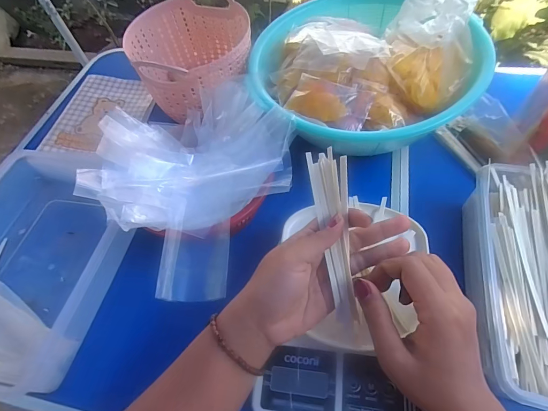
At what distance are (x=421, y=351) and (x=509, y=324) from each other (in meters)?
0.119

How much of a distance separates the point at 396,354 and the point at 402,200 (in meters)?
0.235

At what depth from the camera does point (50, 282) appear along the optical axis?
400mm

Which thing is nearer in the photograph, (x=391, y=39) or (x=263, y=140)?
(x=263, y=140)

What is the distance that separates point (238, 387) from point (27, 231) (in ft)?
1.225

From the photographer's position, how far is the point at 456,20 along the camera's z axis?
0.316m

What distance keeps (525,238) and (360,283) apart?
0.186m

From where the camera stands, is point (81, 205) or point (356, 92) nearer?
point (356, 92)

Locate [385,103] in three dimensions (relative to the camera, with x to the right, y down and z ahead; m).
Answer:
(0.135, -0.124, 0.391)

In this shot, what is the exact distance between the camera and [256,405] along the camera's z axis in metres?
0.303

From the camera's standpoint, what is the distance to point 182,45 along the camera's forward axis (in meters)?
0.550

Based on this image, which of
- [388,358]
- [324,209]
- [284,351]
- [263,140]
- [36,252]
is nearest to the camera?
[388,358]

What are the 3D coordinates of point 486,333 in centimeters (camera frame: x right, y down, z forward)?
(18.5, 11.2, 28.2)

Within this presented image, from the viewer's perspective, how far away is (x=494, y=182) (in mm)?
354

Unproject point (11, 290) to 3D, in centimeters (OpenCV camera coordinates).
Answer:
(-31.6, 10.3, 38.8)

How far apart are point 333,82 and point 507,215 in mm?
243

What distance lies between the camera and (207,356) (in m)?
0.260

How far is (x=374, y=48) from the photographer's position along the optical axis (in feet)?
1.306

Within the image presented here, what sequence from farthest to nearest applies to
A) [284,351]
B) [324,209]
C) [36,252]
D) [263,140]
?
1. [36,252]
2. [263,140]
3. [284,351]
4. [324,209]

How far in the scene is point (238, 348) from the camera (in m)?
0.260

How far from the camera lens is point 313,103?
15.43 inches

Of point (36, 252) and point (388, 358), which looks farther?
point (36, 252)

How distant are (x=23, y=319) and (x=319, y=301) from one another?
1.124 ft
